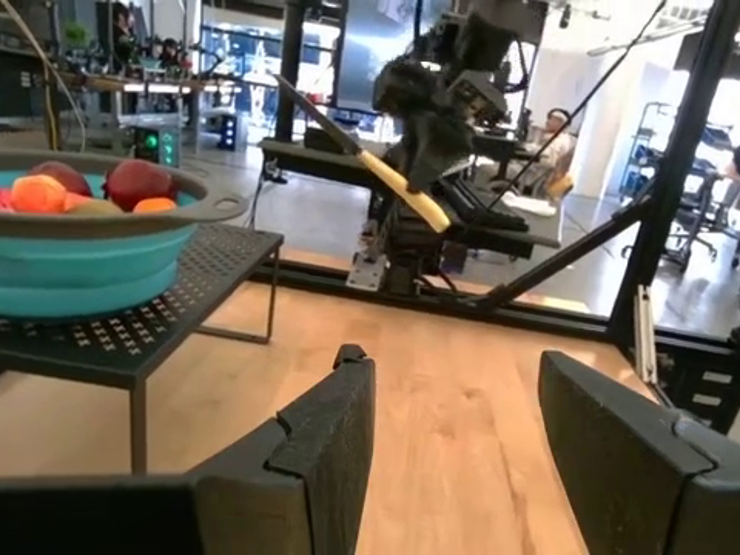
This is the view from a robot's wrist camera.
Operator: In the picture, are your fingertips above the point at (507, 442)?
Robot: yes
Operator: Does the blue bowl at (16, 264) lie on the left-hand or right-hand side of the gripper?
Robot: left
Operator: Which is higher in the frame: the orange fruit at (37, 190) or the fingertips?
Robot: the orange fruit at (37, 190)
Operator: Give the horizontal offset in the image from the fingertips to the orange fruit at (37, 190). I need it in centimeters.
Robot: 23.4 cm to the left
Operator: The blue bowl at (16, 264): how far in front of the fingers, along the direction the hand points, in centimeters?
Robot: ~16.1 cm
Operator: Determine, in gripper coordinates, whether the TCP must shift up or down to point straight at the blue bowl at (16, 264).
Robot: down
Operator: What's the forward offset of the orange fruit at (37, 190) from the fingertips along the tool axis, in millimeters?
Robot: ~200 mm
